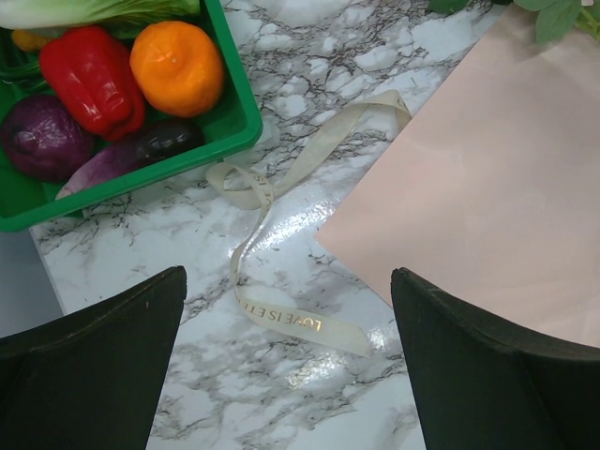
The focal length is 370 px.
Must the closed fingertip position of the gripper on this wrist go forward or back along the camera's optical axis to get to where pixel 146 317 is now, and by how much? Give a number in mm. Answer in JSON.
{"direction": "back", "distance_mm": 36}

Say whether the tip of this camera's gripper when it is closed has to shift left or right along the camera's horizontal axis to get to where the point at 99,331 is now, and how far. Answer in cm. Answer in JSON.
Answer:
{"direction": "left", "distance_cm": 4.2}

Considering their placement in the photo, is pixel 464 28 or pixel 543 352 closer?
pixel 543 352

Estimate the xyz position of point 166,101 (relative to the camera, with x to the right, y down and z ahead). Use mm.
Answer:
(-116, -109, 310)

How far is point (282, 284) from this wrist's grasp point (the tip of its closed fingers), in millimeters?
204

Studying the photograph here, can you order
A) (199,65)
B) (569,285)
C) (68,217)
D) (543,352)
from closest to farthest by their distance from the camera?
(543,352), (199,65), (569,285), (68,217)

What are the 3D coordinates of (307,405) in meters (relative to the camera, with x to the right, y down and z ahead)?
(0.004, 0.166, 0.345)

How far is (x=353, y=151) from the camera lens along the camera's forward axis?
0.349 m

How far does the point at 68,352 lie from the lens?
2.97 inches

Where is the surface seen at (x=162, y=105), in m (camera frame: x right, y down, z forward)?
(-0.120, -0.107, 0.313)

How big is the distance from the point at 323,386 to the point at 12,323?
11.66 inches

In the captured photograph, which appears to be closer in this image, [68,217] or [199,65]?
[199,65]

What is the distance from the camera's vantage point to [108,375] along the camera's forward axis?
0.298 feet

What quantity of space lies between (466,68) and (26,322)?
48.3 cm

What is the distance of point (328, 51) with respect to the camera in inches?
13.95

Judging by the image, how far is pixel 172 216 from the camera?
14.15 inches

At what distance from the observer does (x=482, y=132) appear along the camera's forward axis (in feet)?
1.117

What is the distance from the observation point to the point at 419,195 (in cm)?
34.3

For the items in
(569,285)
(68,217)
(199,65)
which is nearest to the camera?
(199,65)

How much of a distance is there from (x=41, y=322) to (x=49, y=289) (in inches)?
1.27

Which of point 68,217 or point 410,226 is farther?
point 68,217

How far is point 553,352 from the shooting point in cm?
6.4

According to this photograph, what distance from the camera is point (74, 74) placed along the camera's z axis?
0.969 feet

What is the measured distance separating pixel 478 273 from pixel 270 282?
0.194 metres

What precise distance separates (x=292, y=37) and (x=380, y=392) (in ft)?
1.150

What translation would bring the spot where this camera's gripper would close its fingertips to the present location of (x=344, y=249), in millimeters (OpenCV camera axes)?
(46, 0, 197)

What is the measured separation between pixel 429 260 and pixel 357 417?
162mm
